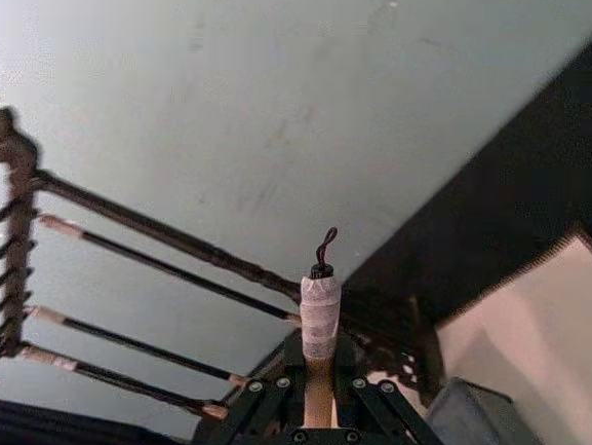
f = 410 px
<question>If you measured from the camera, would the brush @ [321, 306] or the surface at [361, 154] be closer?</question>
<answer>It looks like the brush @ [321, 306] is nearer.</answer>
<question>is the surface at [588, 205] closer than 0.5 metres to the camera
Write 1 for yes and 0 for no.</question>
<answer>1</answer>
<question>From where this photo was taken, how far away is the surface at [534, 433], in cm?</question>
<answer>I'd estimate 23.6 centimetres.</answer>
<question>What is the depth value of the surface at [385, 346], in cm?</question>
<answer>The depth is 31.2 centimetres.</answer>
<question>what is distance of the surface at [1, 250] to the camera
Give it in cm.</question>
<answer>Around 28.8 centimetres.</answer>
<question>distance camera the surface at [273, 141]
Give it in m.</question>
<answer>Maybe 0.418 metres.</answer>
